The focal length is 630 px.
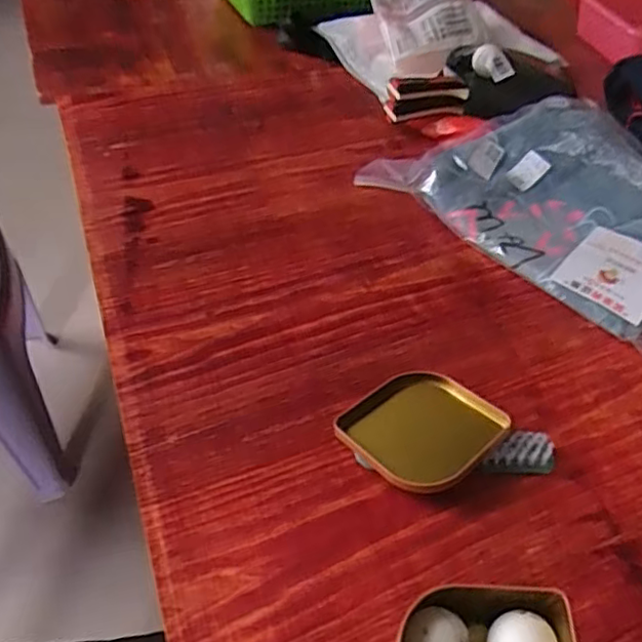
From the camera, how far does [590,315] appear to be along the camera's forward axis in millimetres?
573

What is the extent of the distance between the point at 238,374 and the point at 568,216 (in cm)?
39.4

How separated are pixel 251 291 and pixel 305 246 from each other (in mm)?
81

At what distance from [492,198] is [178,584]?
0.48 metres

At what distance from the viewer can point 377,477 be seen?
45.9 centimetres

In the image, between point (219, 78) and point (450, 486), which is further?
point (219, 78)

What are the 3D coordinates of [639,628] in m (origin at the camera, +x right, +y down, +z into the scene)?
(0.205, 0.197, 0.394)

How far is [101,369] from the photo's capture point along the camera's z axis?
1.20 meters

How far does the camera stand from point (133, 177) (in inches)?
27.40

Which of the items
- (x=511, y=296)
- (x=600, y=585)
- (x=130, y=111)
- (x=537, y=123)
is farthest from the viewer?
(x=130, y=111)

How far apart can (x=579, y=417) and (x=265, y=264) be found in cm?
31.9

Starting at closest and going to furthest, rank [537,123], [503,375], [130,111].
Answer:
[503,375] < [537,123] < [130,111]

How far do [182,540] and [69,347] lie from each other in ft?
2.82

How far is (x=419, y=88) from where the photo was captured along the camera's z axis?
76.2 cm

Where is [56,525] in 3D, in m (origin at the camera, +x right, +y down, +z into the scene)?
(-0.381, 0.296, 0.937)

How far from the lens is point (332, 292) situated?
23.25 inches

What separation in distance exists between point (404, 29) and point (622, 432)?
65.8cm

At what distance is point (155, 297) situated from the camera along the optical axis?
579 millimetres

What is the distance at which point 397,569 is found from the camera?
41.4 cm

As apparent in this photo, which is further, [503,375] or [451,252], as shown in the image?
[451,252]

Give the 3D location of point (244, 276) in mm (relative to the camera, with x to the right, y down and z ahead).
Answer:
(-72, -43, 599)

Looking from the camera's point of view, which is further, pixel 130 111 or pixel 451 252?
pixel 130 111

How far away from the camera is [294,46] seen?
96.8 centimetres
